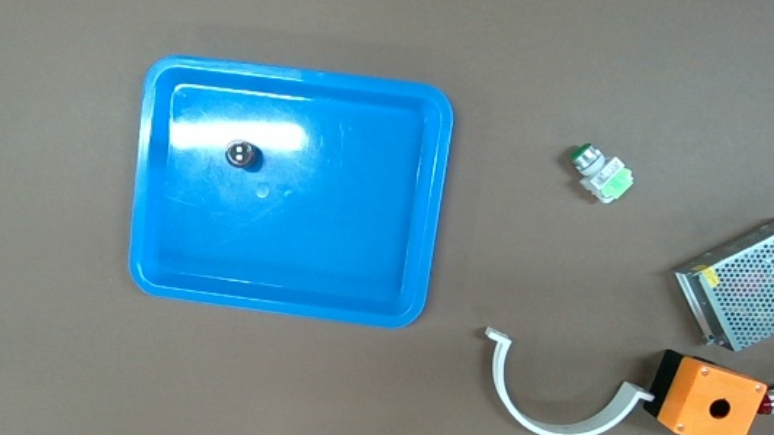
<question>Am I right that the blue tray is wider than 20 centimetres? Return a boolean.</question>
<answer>true</answer>
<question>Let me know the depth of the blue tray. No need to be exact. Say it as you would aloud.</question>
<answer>sixty-one centimetres</answer>
